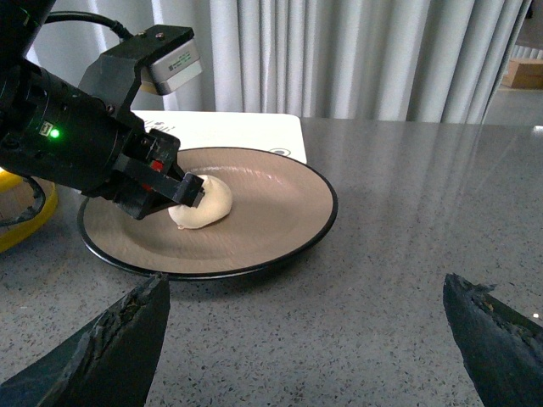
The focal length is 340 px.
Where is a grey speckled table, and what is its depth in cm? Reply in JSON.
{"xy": [407, 213], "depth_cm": 37.8}
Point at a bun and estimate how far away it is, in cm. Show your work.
Position in the image: (204, 203)
Opposite edges: (183, 229), (224, 181)
Size in pixels = √((224 − 183)² + (229 − 181)²) = 63 px
Actual size ≈ 5.6 cm
Distance = focal length × actual size ÷ size in pixels = 340 × 5.6 ÷ 63 = 30.2 cm
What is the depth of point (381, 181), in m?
0.450
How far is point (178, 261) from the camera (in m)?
0.233
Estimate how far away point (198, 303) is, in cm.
25.4
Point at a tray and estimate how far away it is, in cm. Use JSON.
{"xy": [230, 127], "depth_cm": 61.0}
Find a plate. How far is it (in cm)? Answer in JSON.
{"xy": [280, 213], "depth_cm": 32.2}
